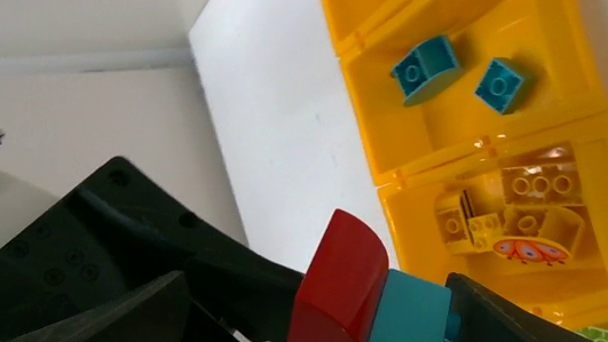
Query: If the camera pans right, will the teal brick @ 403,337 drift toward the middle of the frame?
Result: yes
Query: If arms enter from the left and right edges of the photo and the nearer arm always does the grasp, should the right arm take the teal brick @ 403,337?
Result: yes
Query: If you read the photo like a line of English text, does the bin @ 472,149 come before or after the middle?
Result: after
